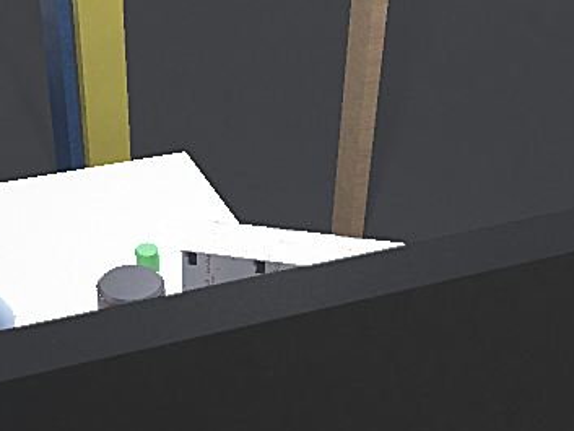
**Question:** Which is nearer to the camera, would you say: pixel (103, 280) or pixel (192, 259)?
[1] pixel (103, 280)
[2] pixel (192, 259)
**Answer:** [2] pixel (192, 259)

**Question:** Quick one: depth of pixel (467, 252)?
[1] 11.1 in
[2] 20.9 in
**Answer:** [1] 11.1 in

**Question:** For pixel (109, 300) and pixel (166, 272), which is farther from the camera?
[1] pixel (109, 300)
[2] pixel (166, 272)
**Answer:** [2] pixel (166, 272)

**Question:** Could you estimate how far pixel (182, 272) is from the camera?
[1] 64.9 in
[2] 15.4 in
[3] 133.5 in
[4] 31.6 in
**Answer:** [4] 31.6 in

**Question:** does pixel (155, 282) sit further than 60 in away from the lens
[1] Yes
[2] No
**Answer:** [2] No

